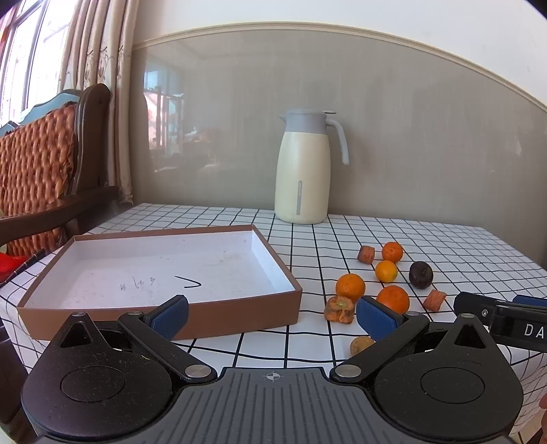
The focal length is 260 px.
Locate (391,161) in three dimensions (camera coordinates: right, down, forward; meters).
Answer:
(0.341, -0.215, 0.660)

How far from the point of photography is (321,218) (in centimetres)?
61.6

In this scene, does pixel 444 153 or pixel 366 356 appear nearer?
pixel 366 356

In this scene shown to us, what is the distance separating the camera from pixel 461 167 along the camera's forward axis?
63.3cm

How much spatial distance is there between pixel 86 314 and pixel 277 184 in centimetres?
56.0

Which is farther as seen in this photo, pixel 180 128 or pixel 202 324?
pixel 180 128

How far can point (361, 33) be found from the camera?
0.534 meters

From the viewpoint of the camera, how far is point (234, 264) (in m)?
0.397

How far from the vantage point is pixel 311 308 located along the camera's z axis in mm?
304

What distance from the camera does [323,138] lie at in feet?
1.812

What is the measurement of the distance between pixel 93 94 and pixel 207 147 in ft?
1.346

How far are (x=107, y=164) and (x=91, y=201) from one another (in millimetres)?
178

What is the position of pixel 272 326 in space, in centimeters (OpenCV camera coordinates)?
(-0.1, 9.8, 26.6)

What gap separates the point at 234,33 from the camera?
57.2 cm

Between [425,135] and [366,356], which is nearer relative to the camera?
[366,356]

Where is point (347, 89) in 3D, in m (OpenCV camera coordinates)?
(0.207, -0.407, 0.606)

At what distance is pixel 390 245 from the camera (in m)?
0.421

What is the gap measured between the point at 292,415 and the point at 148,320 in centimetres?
7.1

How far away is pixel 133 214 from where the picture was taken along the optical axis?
63.0 cm

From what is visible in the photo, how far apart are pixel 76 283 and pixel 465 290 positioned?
61.9cm

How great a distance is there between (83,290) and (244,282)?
0.241m

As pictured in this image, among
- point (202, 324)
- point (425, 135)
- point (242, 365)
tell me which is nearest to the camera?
point (242, 365)

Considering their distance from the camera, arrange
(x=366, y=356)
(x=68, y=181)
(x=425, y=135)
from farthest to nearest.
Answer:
(x=425, y=135), (x=68, y=181), (x=366, y=356)
